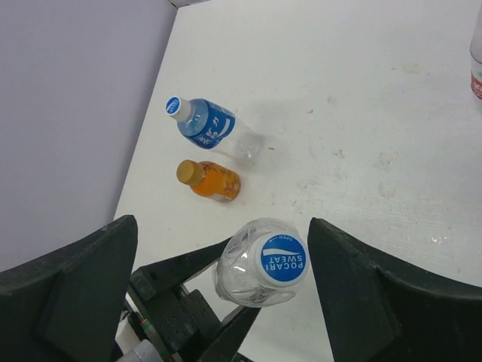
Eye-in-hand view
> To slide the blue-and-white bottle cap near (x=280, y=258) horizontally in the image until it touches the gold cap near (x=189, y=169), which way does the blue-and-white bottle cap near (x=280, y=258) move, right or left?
Left
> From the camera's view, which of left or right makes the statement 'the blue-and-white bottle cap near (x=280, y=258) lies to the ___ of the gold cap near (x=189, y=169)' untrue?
Left
